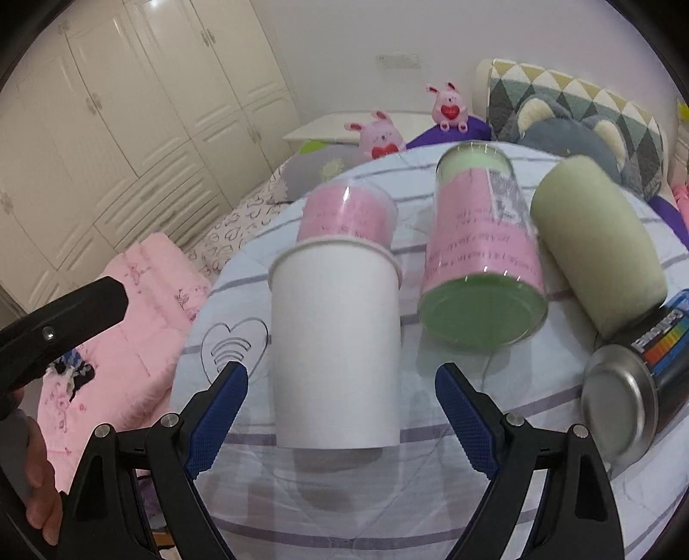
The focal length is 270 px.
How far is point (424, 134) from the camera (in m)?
0.629
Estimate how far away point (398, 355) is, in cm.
11.2
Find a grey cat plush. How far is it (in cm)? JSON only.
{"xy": [534, 117], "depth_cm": 46.8}
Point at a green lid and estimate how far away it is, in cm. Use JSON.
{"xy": [479, 312], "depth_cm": 10.6}
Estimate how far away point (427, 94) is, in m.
0.907
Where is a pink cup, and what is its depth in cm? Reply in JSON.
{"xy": [357, 209], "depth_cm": 15.3}
